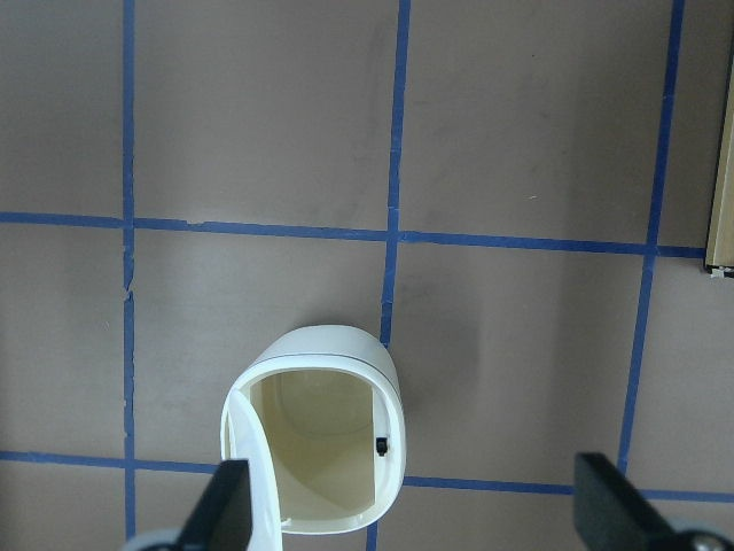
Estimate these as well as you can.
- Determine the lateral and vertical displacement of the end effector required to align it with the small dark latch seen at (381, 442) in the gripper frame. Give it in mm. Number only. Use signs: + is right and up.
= (-5, -76)
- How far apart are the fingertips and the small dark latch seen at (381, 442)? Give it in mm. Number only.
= 216
